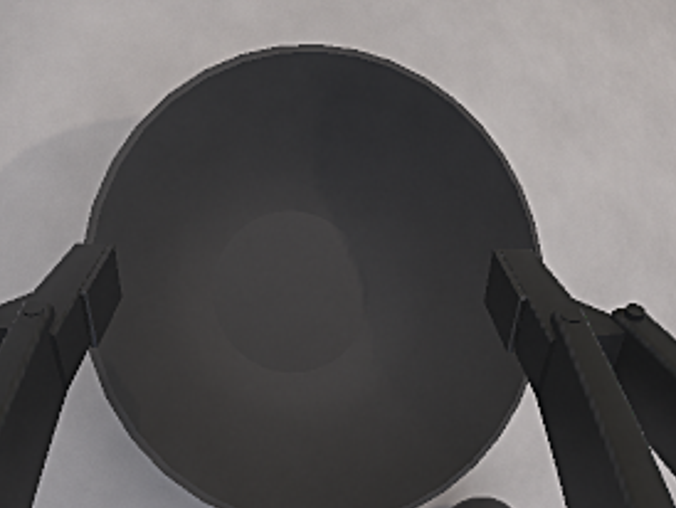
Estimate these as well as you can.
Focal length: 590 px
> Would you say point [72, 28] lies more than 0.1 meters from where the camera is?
yes
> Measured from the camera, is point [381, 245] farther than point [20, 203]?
yes
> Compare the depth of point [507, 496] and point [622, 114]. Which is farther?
point [622, 114]
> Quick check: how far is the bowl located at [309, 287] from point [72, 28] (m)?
roughly 0.166 meters
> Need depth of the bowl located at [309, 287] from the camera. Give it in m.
roughly 0.269 meters
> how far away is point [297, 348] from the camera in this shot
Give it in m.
roughly 0.264 meters
